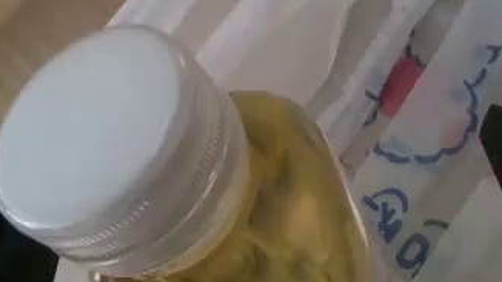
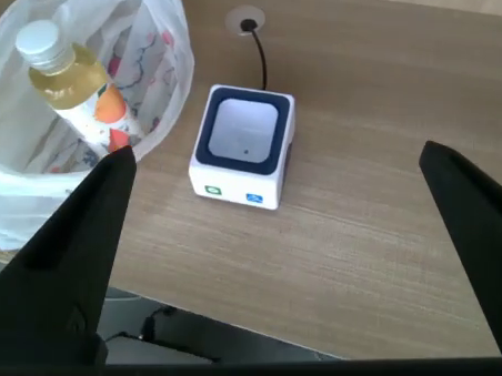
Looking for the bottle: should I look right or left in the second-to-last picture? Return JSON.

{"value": "left"}

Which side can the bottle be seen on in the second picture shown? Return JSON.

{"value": "left"}

